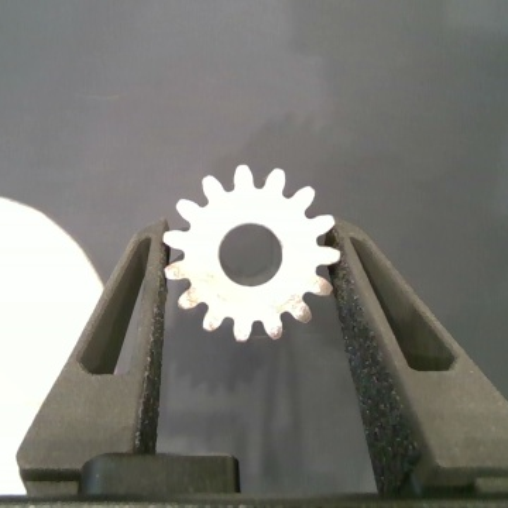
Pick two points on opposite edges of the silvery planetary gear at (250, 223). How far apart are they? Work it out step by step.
True size ≈ 3.6 cm
Edge pixels: (248, 168), (255, 320)
Apparent size = √((255 - 248)² + (320 - 168)²) = 152 px
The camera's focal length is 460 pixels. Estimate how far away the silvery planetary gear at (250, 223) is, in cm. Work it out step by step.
Depth = focal length · true size / apparent size = 460 · 3.6 / 152 = 10.9 cm
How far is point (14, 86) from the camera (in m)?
0.203
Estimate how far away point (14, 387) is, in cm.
20.1
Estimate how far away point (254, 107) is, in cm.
18.9
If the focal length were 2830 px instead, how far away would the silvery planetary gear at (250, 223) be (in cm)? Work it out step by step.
Depth = focal length · true size / apparent size = 2830 · 3.6 / 152 = 67.0 cm
